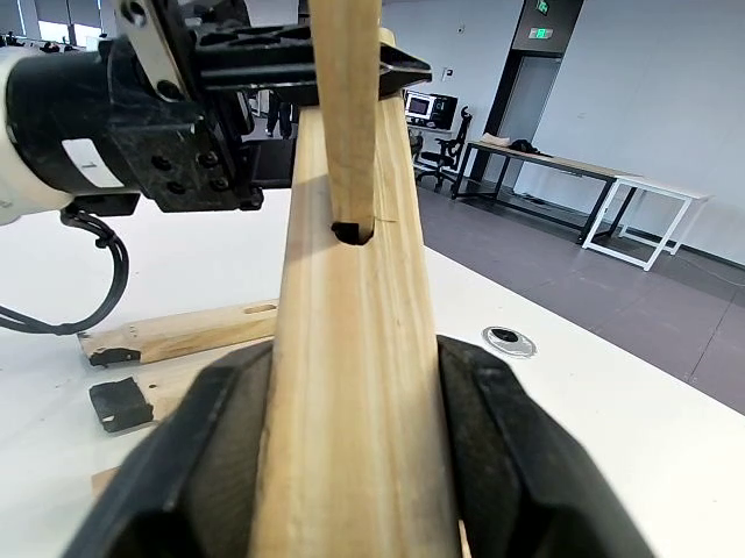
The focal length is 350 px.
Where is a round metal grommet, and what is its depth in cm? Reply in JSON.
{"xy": [508, 342], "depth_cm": 39.4}
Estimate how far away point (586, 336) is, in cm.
43.0
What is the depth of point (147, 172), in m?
0.145
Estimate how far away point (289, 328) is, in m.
0.090
